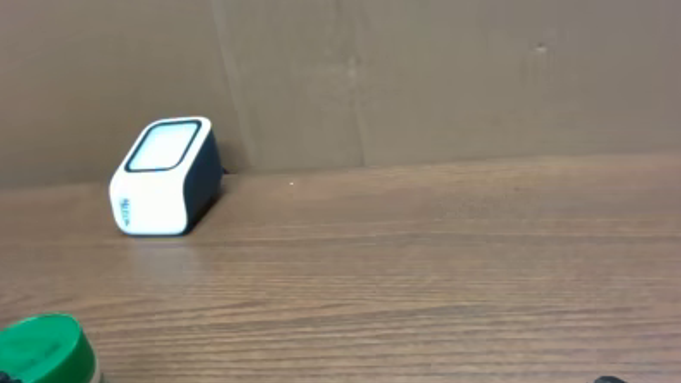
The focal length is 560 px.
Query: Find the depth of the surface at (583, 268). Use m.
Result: 0.42
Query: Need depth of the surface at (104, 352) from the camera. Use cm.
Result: 42
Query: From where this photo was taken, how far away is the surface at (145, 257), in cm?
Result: 54
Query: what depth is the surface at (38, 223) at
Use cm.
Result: 67
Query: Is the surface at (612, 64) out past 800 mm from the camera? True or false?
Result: False.
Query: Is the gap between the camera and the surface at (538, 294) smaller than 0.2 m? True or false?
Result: False.
